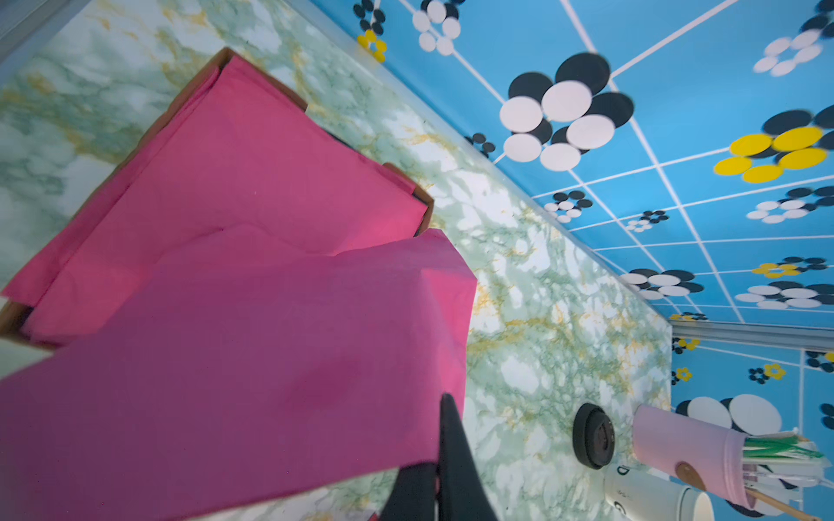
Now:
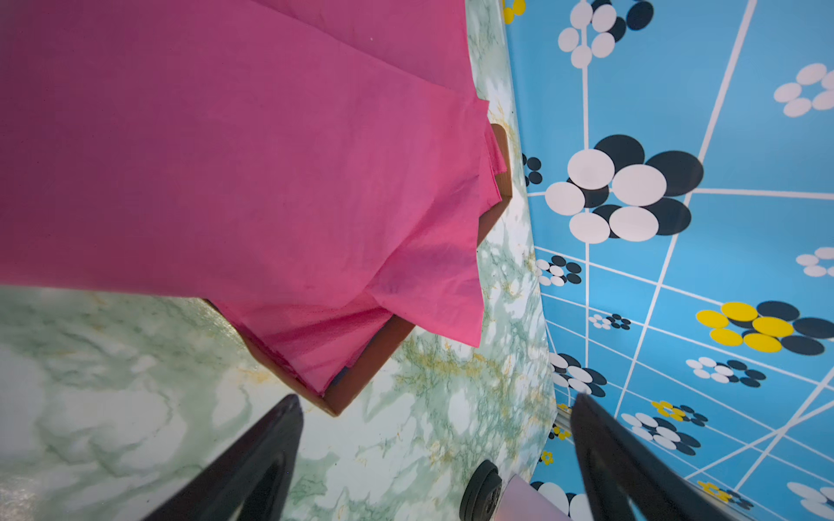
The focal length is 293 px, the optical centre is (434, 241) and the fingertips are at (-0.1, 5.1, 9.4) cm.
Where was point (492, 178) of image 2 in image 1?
[412, 197]
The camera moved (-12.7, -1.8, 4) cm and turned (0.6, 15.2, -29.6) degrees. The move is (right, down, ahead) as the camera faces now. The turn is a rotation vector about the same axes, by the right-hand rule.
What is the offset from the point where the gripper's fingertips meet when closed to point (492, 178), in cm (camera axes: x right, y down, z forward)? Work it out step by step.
Match in image 1: (412, 197)
Lens distortion: small
Corrected for the turn = (412, 197) rotated by (-0.6, -15.2, 29.6) degrees = (360, 172)
Shift in x = 360 - 492 = -132 px
Pixels from centre = 360 - 434 = -74 px
Depth = (focal length * move right - pixels from centre * move ahead) / shift = (293 * (-12.7) - (-74) * 4) / (-132) = (-3721.1 - (-296)) / (-132) = -3425.1 / (-132) = 25.9 cm
Right of the camera: about 5.1 cm
Down from the camera: about -5.2 cm
From the fingertips = (right, down, depth) - fingertips = (5.1, -5.2, 25.9) - (-0.1, 5.1, 9.4) = (5.2, -10.3, 16.5) cm
Is that point where the fingertips would close? no
